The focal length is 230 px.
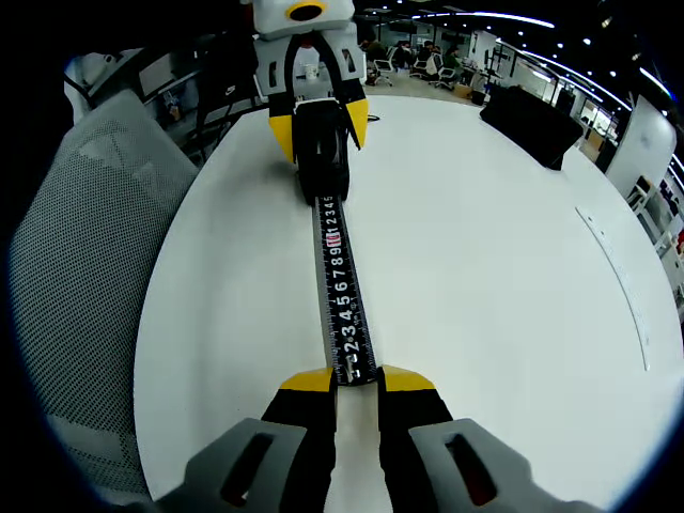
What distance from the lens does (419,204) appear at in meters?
0.207

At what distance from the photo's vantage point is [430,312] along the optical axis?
0.146 meters

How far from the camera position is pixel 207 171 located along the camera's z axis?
266 mm

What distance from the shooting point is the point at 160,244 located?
0.207 meters

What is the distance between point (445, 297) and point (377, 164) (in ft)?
0.574

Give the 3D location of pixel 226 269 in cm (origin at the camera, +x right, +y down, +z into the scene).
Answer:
(-10.3, 0.6, 16.8)

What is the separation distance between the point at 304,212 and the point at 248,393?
157mm

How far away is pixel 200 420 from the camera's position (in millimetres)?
99

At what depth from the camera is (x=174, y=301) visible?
0.489 feet

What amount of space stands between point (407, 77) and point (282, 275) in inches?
223.27

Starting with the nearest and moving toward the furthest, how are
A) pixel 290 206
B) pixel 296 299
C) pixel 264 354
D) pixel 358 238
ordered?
pixel 264 354 → pixel 296 299 → pixel 358 238 → pixel 290 206

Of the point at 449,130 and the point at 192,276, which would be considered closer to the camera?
the point at 192,276

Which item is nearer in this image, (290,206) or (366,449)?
(366,449)

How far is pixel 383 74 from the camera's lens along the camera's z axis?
324.5cm

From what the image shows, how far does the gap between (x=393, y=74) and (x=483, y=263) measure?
18.077 ft

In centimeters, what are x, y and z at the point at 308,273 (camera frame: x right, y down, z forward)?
(-3.1, 0.8, 16.5)

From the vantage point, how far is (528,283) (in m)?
0.155
